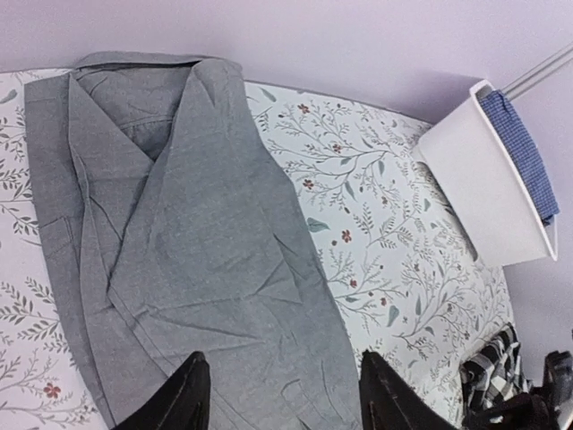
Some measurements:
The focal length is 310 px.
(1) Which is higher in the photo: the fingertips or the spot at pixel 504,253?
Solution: The spot at pixel 504,253.
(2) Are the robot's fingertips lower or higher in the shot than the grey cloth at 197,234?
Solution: Lower.
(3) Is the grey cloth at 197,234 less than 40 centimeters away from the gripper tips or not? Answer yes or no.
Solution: Yes.
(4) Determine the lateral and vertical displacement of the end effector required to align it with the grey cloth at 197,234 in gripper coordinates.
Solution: 8.0 centimeters left, then 4.9 centimeters down.
